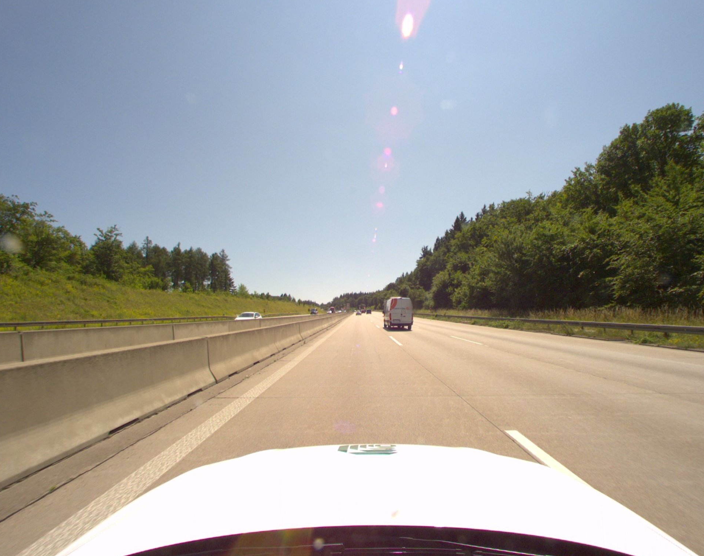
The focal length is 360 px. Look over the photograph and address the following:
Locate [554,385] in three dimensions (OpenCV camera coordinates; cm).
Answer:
(421, 221, 712)

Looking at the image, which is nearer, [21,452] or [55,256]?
[21,452]

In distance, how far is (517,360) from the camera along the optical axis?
36.4 ft

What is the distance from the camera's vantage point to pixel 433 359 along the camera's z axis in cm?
1141

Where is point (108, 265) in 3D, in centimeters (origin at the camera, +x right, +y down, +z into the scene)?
(-5162, -233, 7814)

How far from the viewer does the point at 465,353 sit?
12922mm

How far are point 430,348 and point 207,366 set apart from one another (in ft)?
32.2

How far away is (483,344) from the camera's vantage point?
16295mm

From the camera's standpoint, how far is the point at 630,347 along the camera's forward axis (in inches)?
560

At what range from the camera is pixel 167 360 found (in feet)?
19.8

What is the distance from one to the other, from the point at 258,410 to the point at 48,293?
141 ft

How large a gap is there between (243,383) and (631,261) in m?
26.2

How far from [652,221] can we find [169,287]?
7118cm

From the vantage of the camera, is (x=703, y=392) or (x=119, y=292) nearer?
(x=703, y=392)

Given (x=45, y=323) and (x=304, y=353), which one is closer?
(x=304, y=353)

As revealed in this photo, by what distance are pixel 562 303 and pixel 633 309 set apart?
985cm

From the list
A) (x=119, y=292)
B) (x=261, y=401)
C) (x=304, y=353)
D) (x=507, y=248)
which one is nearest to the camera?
(x=261, y=401)

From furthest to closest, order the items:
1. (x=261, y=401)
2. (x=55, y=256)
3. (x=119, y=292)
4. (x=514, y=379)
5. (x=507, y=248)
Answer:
(x=55, y=256) → (x=119, y=292) → (x=507, y=248) → (x=514, y=379) → (x=261, y=401)

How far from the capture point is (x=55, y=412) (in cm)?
378

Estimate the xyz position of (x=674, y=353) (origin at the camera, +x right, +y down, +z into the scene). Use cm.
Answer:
(1145, 267, 1217)

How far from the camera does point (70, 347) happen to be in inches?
357

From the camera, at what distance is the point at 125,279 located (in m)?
65.4

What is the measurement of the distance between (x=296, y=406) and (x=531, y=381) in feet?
17.1
